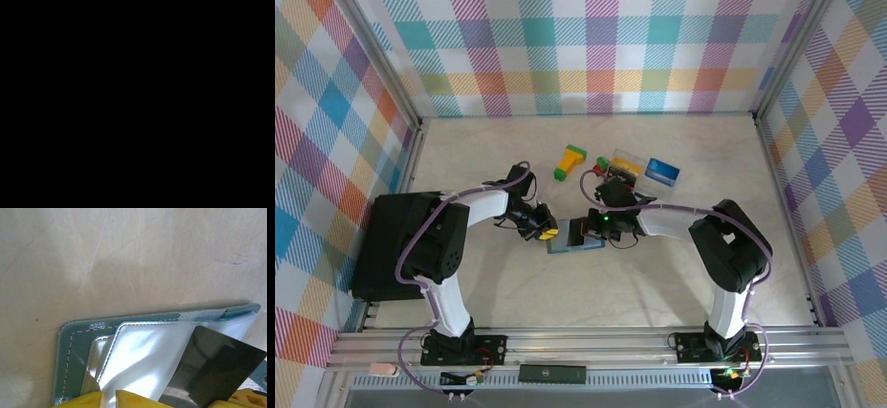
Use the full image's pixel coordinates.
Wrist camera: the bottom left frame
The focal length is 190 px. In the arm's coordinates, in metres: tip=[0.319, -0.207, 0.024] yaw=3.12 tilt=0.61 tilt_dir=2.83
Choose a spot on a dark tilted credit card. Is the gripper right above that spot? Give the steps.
Dark tilted credit card: at (213, 368)
Going straight down, the gripper lands at: (103, 394)
Gap right in the picture: about 0.069 m
Gap up in the picture: about -0.008 m (as if seen from straight overhead; perspective puts the point's pixel above the landing spot)
Picture right, in the arm's axes = (cos(yaw), sin(yaw)) = (cos(3.12), sin(3.12)) = (-1.000, 0.022)
Picture up, in the arm's axes = (-sin(yaw), cos(yaw)) = (-0.022, -1.000)
Move = gap right * picture right + gap up * picture up = 0.069 * (-1.000, 0.022) + (-0.008) * (-0.022, -1.000) = (-0.069, 0.010) m
Goal = tip + move = (0.319, -0.207) + (-0.069, 0.010) = (0.250, -0.197) m
Distance to move = sqrt((-0.069)^2 + 0.010^2) = 0.070 m
Lined up (within 0.02 m)? 0.070 >= 0.02, so no
